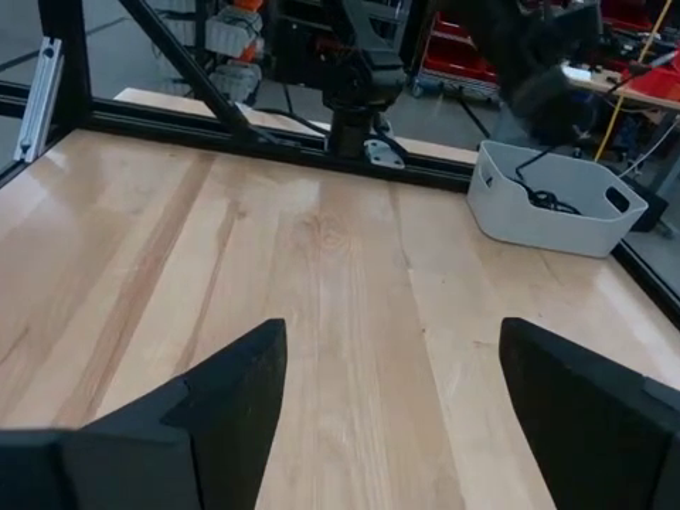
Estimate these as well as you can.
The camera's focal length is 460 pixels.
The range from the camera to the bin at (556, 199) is 23.2 in.
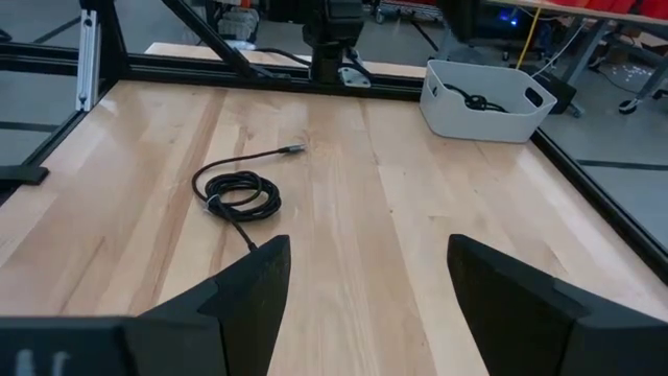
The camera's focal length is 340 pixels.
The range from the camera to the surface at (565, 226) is 16.7 in.
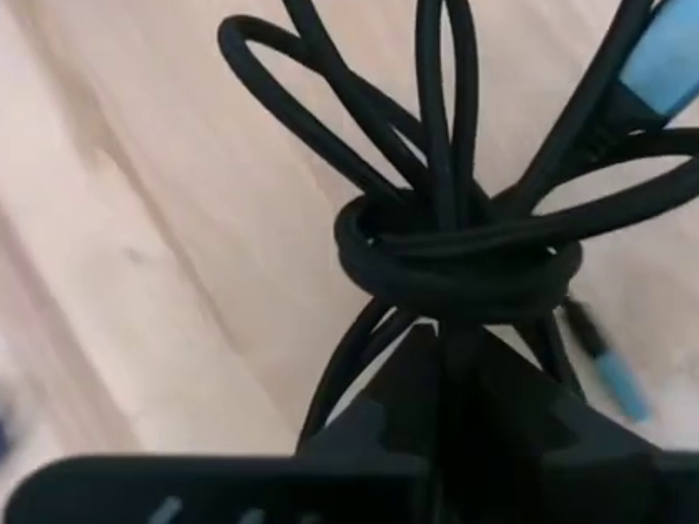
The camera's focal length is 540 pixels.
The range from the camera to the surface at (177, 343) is 6.5 in.
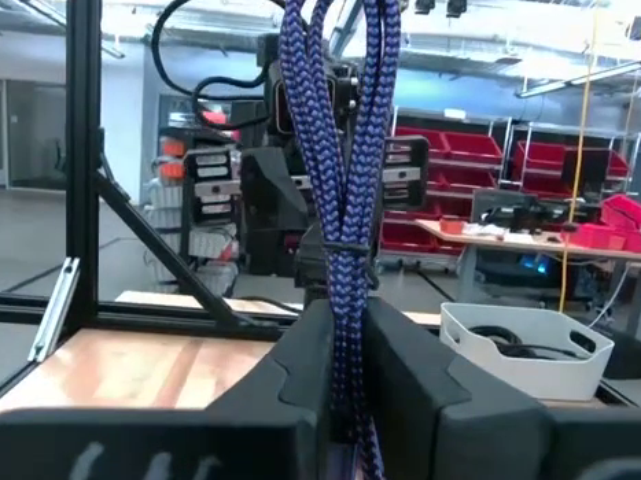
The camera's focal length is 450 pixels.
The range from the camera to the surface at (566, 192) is 166.2 in.
